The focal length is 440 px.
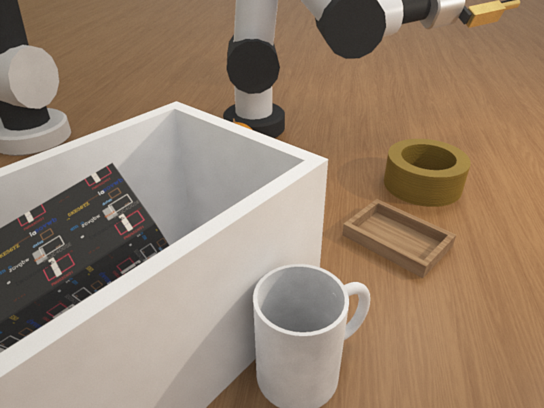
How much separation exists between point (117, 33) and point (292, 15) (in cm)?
60.8

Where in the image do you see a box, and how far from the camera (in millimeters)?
(71, 251), 287 millimeters

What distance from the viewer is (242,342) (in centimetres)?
37.7

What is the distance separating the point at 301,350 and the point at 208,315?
0.238 feet

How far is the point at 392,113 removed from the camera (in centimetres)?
86.5

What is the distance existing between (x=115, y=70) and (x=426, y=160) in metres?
0.797

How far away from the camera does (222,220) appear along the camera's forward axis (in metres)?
0.303

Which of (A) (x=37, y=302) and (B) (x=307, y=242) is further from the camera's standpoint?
(B) (x=307, y=242)

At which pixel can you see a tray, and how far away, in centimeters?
(400, 236), 54.8 centimeters

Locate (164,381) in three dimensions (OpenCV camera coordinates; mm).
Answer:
(-76, 126, 309)

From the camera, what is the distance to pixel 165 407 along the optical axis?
1.060 ft

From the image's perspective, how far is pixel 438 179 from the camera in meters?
0.580

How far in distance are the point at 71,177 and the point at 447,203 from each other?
1.555 ft

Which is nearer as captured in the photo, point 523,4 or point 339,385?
point 339,385

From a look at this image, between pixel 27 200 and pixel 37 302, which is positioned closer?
pixel 37 302

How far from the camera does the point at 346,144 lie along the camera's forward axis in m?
0.758

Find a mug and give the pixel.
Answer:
(302, 355)

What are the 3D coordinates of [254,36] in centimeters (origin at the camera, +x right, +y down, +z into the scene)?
(-2.7, -26.1, 68.2)

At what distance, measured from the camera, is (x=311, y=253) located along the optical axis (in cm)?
41.6

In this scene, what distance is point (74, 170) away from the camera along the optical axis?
0.401 metres
